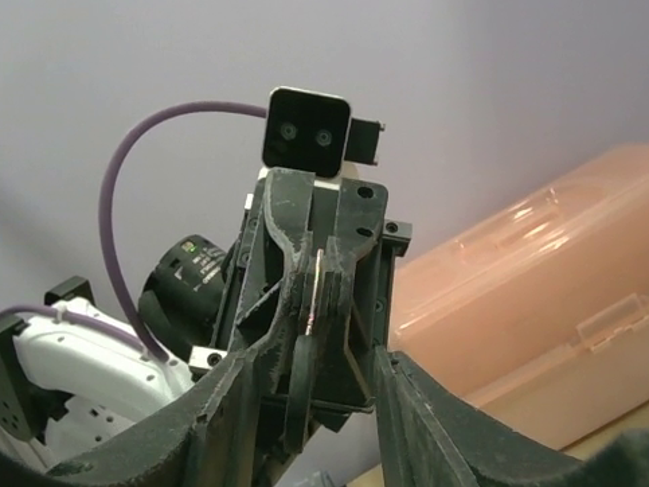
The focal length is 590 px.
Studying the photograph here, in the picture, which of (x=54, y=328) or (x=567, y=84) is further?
(x=567, y=84)

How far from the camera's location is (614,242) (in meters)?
0.574

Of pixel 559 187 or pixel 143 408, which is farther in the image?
pixel 559 187

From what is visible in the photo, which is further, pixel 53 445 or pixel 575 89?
pixel 575 89

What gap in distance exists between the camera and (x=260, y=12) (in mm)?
706

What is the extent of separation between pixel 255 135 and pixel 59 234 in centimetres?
27.1

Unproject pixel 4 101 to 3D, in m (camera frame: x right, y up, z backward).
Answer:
(-0.379, 0.168, -0.686)

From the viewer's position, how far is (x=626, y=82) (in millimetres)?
779

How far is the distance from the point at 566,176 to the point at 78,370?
0.604 meters

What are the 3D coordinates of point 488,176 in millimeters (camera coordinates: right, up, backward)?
(217, 88, -773)

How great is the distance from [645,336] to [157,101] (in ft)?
1.969

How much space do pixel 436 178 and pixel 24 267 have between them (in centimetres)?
53.0

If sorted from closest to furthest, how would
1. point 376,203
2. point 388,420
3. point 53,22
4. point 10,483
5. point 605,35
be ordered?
point 10,483
point 388,420
point 376,203
point 53,22
point 605,35

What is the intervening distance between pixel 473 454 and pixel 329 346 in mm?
113

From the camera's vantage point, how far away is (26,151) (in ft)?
2.290

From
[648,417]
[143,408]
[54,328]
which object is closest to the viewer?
[143,408]

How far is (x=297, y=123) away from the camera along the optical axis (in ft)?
0.962

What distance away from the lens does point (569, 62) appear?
2.510 feet

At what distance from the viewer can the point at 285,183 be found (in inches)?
10.19

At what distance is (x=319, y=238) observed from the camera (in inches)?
9.30

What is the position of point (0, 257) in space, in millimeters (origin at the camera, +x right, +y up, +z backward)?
(-398, -17, -713)

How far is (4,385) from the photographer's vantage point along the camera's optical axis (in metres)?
0.468

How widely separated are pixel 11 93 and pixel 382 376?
71.0cm
